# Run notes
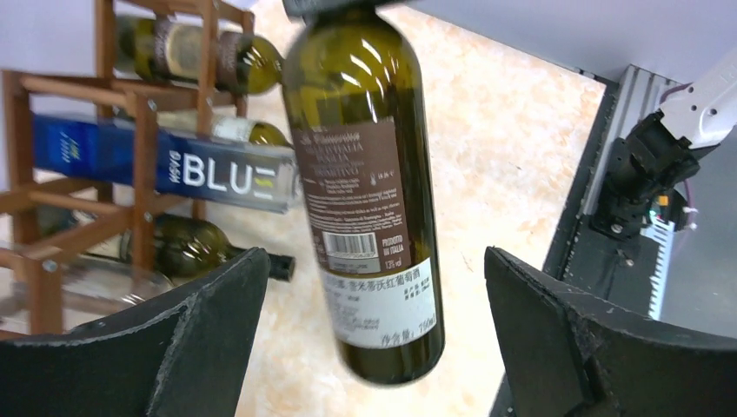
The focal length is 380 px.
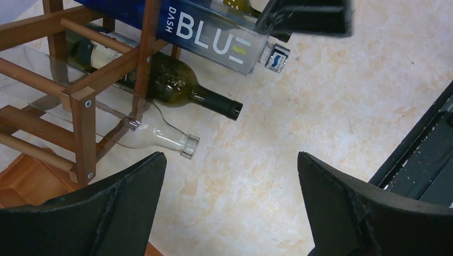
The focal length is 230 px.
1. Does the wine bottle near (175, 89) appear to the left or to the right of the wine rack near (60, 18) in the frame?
Right.
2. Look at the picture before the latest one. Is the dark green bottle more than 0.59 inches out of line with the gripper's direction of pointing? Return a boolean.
True
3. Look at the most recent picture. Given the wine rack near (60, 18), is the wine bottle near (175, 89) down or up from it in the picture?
Down.
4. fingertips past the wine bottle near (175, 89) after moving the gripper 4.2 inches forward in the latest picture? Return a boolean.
False
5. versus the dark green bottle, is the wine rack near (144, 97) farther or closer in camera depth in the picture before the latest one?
Farther.
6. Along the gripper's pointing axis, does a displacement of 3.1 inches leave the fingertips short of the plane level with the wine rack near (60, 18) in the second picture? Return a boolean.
True
